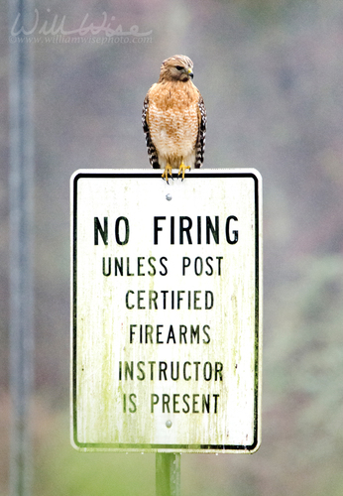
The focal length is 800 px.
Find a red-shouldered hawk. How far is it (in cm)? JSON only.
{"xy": [174, 119], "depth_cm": 234.7}
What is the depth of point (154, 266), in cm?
164.6
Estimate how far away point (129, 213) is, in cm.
165.1
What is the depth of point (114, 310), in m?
1.649
